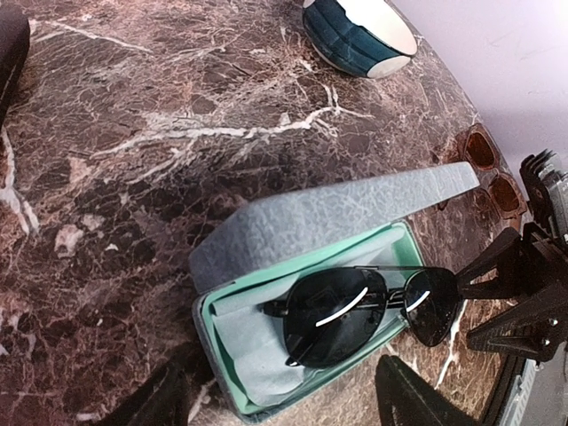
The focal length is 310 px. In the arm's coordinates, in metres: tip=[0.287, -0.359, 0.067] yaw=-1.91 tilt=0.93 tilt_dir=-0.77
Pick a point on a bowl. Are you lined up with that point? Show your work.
Bowl: at (361, 37)
Spot straight below the gripper: (236, 364)
Gap right in the image ≈ 0.070 m
Gap up in the image ≈ 0.214 m
Image right, in the arm's axes = (cos(yaw), sin(yaw)) = (cos(-1.91), sin(-1.91)) = (-0.333, -0.943)
Image up, in the arm's axes = (-sin(yaw), cos(yaw)) = (0.943, -0.333)
Move = gap right × image right + gap up × image up = 0.070 × (-0.333, -0.943) + 0.214 × (0.943, -0.333) = (0.178, -0.137) m
New position = tip + move = (0.287, -0.359) + (0.178, -0.137) = (0.465, -0.496) m
Distance to move = √(0.178² + (-0.137)²) = 0.225 m
Lined up (within 0.02 m)? 0.225 ≥ 0.02, so no
